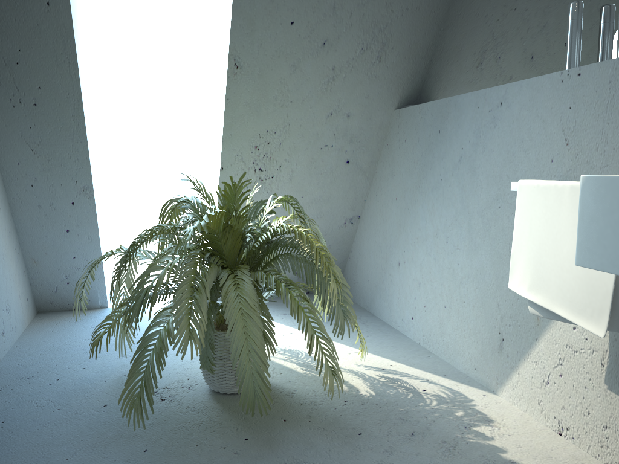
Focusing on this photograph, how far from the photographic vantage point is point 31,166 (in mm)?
2680

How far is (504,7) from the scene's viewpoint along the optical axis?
2217mm

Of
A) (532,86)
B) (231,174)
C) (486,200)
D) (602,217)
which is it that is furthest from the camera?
(231,174)

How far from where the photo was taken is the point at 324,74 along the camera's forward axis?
271 centimetres

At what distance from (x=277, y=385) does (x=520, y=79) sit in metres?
1.59

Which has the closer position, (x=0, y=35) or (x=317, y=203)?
(x=0, y=35)

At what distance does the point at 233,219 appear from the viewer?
203cm

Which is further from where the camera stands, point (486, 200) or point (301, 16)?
point (301, 16)

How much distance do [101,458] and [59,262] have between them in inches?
69.4

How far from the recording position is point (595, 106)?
1639 millimetres

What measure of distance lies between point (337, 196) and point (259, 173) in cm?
54

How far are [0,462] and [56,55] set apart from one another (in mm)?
1637

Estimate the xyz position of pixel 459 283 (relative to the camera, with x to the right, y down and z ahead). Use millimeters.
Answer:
(670, 232, 2401)

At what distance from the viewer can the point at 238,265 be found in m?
2.15

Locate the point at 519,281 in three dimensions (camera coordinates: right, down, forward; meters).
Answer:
(0.66, 0.16, 1.69)

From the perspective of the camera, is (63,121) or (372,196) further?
(372,196)

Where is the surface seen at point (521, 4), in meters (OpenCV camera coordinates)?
(0.84, -0.90, 2.12)

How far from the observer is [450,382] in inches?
89.8

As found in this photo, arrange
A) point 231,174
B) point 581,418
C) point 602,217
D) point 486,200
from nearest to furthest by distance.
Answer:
1. point 602,217
2. point 581,418
3. point 486,200
4. point 231,174

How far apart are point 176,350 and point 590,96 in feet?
6.92

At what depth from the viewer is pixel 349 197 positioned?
3339mm

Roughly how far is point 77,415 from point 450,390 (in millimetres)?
1456

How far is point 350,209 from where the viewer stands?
3.42 metres
